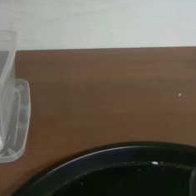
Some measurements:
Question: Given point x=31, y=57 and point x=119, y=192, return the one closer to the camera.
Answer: point x=119, y=192

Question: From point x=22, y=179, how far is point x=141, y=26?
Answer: 17.8 inches

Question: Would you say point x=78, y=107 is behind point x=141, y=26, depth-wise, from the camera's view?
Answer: no

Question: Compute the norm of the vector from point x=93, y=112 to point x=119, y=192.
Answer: 5.9 inches

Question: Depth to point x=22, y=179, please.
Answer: 11.9 inches

